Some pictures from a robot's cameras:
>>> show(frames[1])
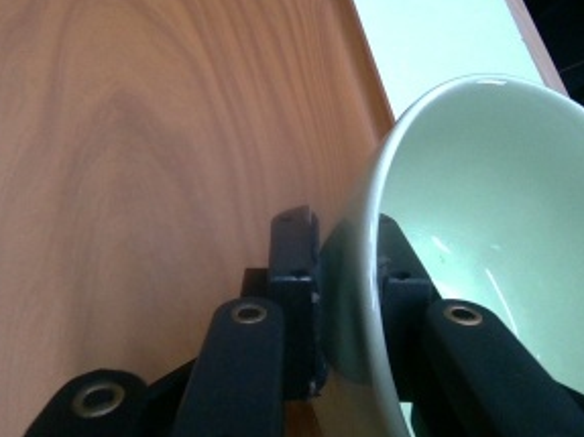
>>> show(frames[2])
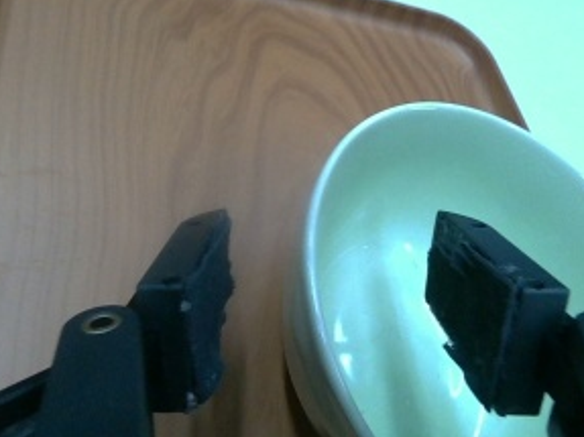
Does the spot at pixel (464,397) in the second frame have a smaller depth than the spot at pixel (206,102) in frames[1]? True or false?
true

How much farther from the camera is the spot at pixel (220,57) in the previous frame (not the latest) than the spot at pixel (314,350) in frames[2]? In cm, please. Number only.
12.0

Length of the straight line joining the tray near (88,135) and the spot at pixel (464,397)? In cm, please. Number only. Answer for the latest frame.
16.9

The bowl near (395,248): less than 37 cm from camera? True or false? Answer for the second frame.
true

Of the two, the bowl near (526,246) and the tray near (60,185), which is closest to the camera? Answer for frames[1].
tray

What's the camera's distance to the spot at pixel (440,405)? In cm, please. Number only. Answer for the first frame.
6.6

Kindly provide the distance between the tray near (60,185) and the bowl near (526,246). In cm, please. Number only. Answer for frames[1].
18.0

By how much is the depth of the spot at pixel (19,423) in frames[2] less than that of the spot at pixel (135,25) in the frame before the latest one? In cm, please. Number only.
12.3

